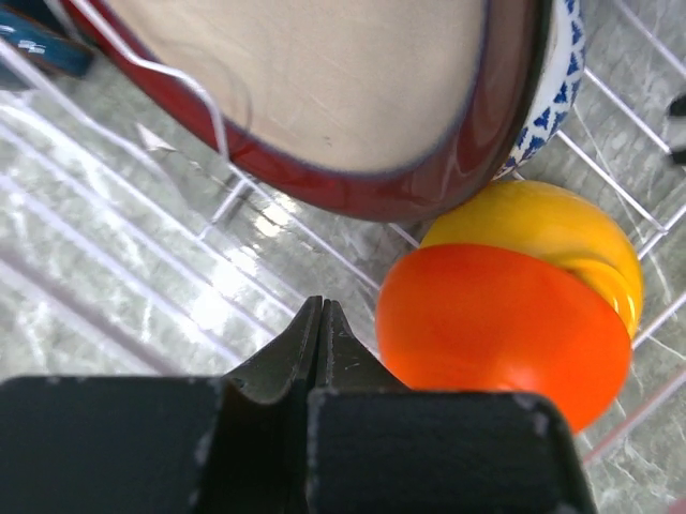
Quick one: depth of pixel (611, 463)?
Approximately 27.4 centimeters
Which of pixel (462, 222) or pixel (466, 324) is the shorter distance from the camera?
Pixel (466, 324)
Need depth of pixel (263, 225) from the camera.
Approximately 24.4 centimeters
